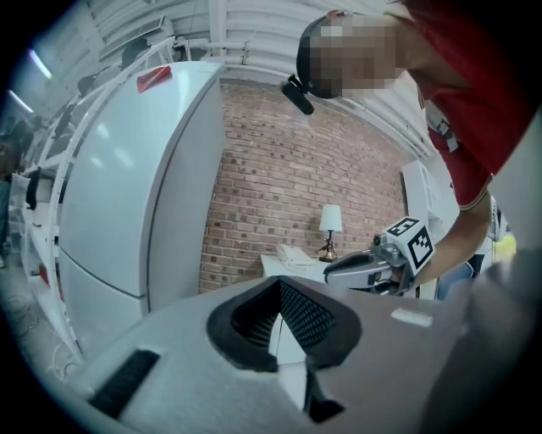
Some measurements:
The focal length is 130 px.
What is the depth value of the small lamp at <330, 222>? Answer in a sentence.
Answer: The distance from the camera to the small lamp at <330, 222> is 0.805 m.
Quick one: depth of point <196, 286>? Answer in a sentence.
Answer: From the lens, point <196, 286> is about 0.642 m away.
Kindly provide the distance between the small lamp at <330, 222> and point <203, 143>. Answer in a sentence.
Answer: The Euclidean distance from the small lamp at <330, 222> to point <203, 143> measures 0.844 m.
How far do you reckon point <196, 286> is from point <320, 140>? Answer in a sentence.
Answer: The real-world distance between point <196, 286> and point <320, 140> is approximately 1.533 m.
Estimate the camera's range to point <291, 297>. Answer in a sentence.
Answer: Seen from the camera, point <291, 297> lies at a depth of 0.084 m.
